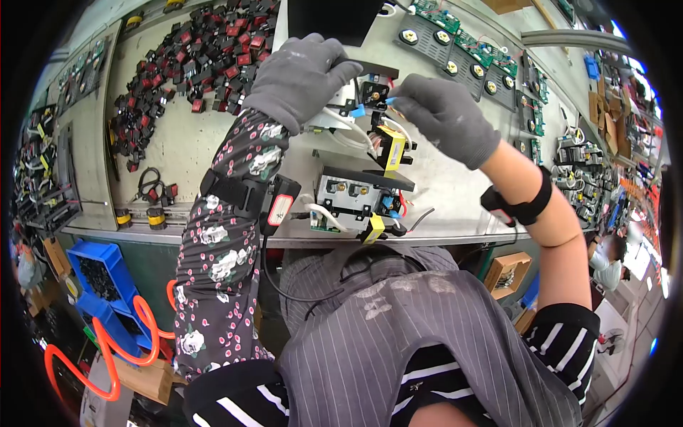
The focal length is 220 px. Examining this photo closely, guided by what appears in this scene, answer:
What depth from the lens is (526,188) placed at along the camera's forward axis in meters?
0.183

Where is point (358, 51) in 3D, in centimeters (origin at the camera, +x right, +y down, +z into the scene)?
(2.8, -31.4, 31.9)

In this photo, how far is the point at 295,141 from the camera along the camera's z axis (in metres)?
0.381

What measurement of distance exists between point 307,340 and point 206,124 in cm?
47.0

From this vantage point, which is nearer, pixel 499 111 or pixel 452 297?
pixel 452 297

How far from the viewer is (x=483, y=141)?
0.178m

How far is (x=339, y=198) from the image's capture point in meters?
0.302

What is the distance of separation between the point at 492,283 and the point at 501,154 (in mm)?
641

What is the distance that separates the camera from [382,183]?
0.938ft

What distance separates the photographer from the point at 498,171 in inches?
7.41

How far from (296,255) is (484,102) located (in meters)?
0.595

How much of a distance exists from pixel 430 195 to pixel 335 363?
16.15 inches

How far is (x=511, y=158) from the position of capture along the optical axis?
0.584 ft

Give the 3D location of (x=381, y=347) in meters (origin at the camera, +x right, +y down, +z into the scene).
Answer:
(0.039, 0.130, 0.194)

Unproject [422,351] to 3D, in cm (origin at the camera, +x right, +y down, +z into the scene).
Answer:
(6.8, 11.3, 15.6)

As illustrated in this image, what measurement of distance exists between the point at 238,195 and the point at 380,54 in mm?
368

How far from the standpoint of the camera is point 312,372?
0.163m

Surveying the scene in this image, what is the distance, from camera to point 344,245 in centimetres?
45.0

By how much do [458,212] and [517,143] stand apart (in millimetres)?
275
